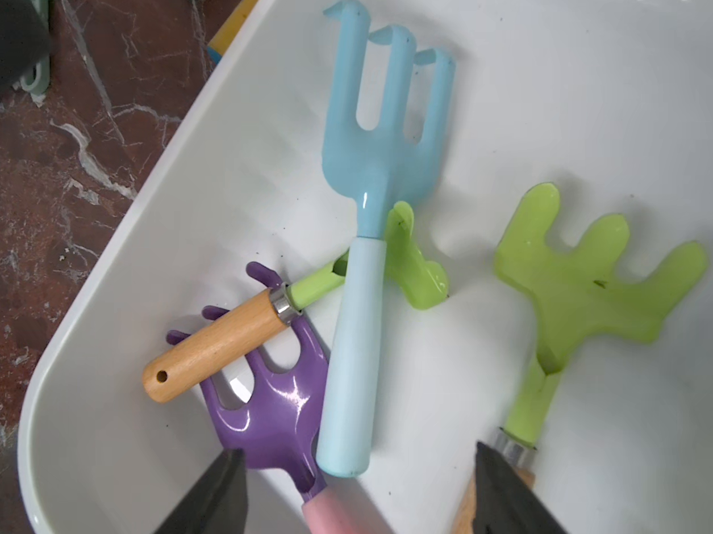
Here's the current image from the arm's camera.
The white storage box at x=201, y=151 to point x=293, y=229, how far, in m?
about 0.067 m
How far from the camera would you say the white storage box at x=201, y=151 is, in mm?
about 171 mm
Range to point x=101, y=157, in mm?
about 269 mm
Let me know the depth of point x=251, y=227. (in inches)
about 8.5 in
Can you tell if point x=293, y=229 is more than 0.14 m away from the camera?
yep
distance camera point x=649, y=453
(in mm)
about 162 mm
